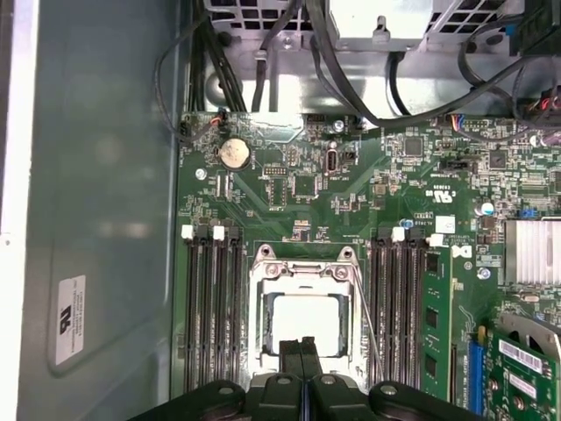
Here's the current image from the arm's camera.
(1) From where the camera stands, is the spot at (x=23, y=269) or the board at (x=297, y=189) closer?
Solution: spot at (x=23, y=269)
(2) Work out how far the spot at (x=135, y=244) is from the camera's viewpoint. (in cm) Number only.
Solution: 18.5
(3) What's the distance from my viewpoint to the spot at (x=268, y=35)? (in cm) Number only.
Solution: 24.9
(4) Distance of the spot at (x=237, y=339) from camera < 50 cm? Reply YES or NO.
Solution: YES.
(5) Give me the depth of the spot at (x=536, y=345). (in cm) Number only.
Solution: 18.2
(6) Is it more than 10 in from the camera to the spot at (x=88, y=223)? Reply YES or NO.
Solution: NO.
